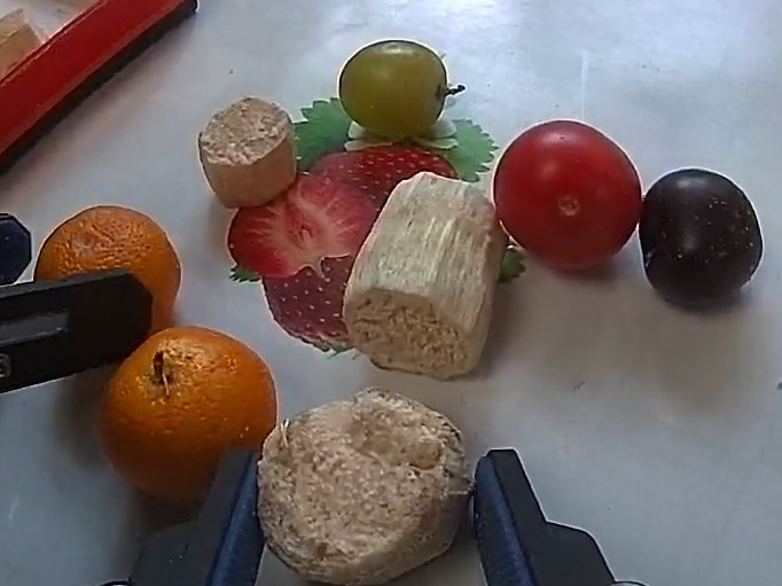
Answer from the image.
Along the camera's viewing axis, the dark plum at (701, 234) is 5.0 in out.
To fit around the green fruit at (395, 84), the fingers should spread 1.1 in.
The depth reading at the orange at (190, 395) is 4.9 in.
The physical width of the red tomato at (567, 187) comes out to 1.2 in.
